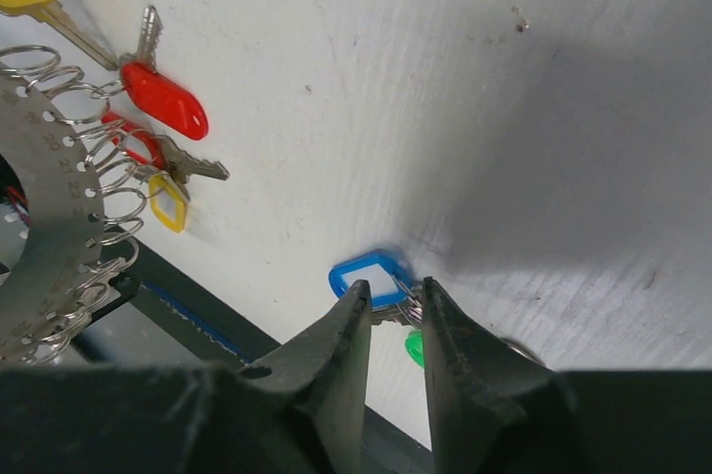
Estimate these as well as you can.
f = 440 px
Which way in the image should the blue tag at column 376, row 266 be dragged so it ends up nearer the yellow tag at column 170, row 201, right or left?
Left.

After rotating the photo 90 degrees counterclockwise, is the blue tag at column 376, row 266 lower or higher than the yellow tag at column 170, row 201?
Higher.

